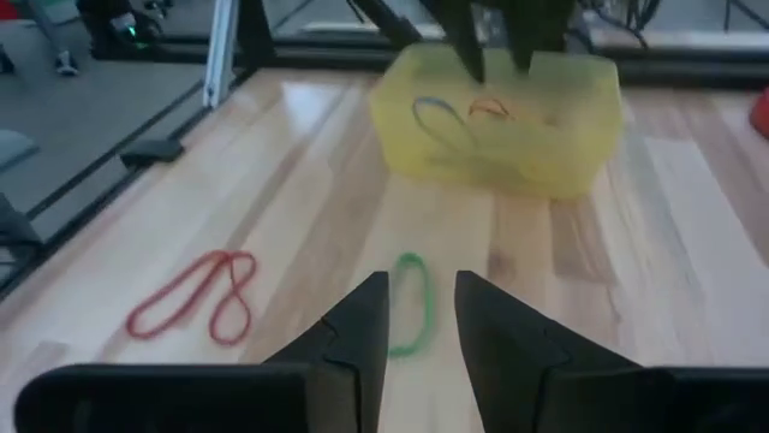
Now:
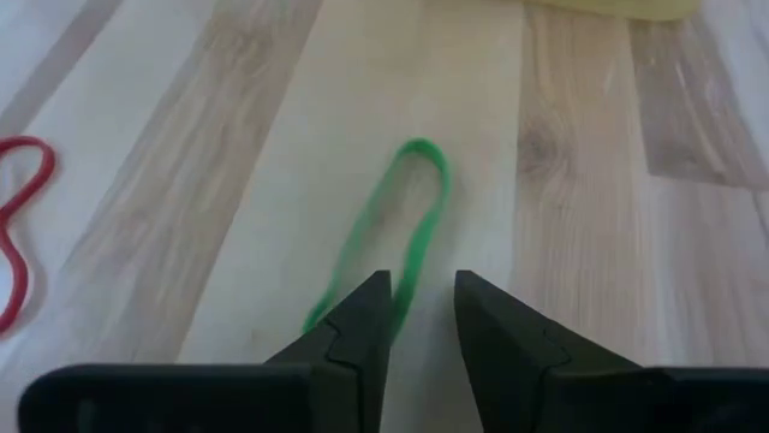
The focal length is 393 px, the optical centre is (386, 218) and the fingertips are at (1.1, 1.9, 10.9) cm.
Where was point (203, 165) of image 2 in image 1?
[329, 266]
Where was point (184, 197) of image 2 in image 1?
[320, 282]
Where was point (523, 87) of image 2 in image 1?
[491, 233]
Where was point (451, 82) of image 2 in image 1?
[453, 231]
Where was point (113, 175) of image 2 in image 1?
[284, 271]
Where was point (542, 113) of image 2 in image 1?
[500, 245]
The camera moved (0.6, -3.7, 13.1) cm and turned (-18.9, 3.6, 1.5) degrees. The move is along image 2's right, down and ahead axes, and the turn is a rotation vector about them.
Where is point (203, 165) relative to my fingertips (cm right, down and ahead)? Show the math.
In image 1: (329, 266)
Lens distortion: small
Corrected for the turn = (329, 266) rotated by (18.9, -3.6, -1.5) degrees = (302, 137)
Disparity in x = 302 - 203 = 99 px
Pixels from centre = 302 - 386 = -84 px
Depth = (focal length * move right - pixels from centre * move ahead) / disparity = (393 * 0.6 - (-84) * 13.1) / 99 = (235.8 - (-1100.4)) / 99 = 1336.2 / 99 = 13.5 cm
Right of the camera = (x - centre x) * depth / focal length = (203 - 386) * 13.5 / 393 = -6.3 cm
Down from the camera = (y - centre y) * depth / focal length = (165 - 218) * 13.5 / 393 = -1.8 cm
Offset = (right, down, depth) - fingertips = (-6.3, -1.8, 13.5) - (1.1, 1.9, 10.9) = (-7.4, -3.7, 2.6) cm
Would the fingertips close on that exact spot? no
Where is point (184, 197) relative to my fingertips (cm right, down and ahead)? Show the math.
In image 1: (320, 282)
Lens distortion: small
Corrected for the turn = (320, 282) rotated by (18.9, -3.6, -1.5) degrees = (294, 153)
Disparity in x = 294 - 184 = 110 px
Pixels from centre = 294 - 386 = -92 px
Depth = (focal length * move right - pixels from centre * move ahead) / disparity = (393 * 0.6 - (-92) * 13.1) / 110 = (235.8 - (-1205.2)) / 110 = 1441 / 110 = 13.1 cm
Right of the camera = (x - centre x) * depth / focal length = (184 - 386) * 13.1 / 393 = -6.7 cm
Down from the camera = (y - centre y) * depth / focal length = (197 - 218) * 13.1 / 393 = -0.7 cm
Offset = (right, down, depth) - fingertips = (-6.7, -0.7, 13.1) - (1.1, 1.9, 10.9) = (-7.8, -2.6, 2.2) cm
Would the fingertips close on that exact spot? no
